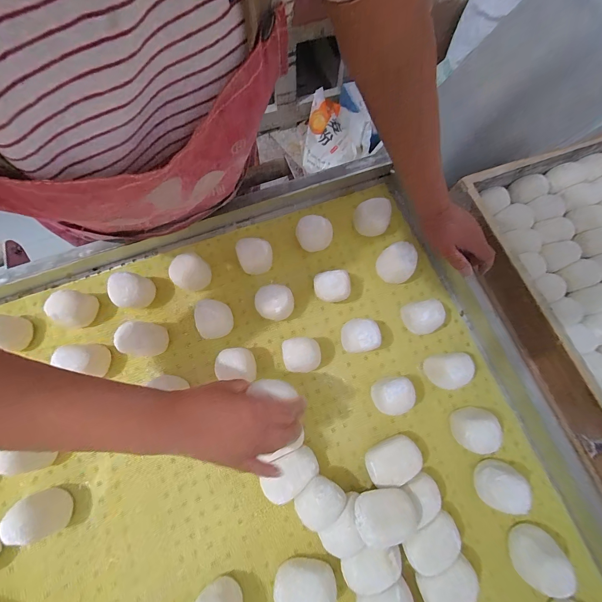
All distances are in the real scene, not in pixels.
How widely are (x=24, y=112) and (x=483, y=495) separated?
23.76 inches

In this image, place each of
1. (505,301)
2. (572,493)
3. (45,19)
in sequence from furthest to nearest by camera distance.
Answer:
(505,301), (572,493), (45,19)

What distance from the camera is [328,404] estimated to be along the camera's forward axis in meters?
0.446

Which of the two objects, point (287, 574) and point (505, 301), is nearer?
point (287, 574)

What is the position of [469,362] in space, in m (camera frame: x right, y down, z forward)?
(0.244, 0.088, 0.415)

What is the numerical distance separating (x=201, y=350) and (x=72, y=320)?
18.8 cm

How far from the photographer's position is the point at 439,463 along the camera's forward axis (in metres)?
0.428

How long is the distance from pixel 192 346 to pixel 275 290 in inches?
6.48

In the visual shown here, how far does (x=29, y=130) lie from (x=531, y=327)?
2.252 ft

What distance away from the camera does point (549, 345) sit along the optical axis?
486mm

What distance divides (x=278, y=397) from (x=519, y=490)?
329 mm

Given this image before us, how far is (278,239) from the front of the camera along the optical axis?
0.515 metres

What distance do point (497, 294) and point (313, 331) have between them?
37.6 centimetres

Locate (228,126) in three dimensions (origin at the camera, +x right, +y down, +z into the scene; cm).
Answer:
(-6.7, -16.3, 26.3)

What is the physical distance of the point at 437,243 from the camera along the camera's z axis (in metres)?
0.469

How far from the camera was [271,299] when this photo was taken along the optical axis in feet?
1.427

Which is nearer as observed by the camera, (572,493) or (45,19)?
(45,19)

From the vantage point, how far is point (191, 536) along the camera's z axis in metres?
0.394

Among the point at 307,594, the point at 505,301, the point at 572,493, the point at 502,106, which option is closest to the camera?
the point at 307,594

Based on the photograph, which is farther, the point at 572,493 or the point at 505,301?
the point at 505,301

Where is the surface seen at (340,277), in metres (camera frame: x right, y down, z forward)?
(0.061, -0.036, 0.438)

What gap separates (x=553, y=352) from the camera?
19.05 inches

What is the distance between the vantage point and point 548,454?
0.414 metres
